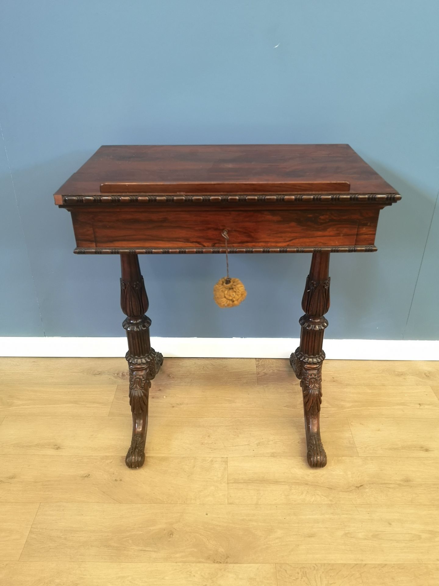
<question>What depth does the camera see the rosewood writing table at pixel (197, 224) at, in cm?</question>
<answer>128 cm</answer>
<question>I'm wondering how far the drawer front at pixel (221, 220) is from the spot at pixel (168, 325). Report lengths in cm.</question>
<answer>67 cm</answer>
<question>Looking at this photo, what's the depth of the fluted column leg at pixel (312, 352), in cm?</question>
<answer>157 cm</answer>
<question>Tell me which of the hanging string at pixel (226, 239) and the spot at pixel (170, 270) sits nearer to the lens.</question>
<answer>the hanging string at pixel (226, 239)</answer>
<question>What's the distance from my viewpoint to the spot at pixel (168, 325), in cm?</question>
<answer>187 cm</answer>
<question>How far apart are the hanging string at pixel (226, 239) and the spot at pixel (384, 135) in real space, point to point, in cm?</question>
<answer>57 cm</answer>
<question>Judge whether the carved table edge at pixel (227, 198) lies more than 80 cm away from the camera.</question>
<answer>yep</answer>
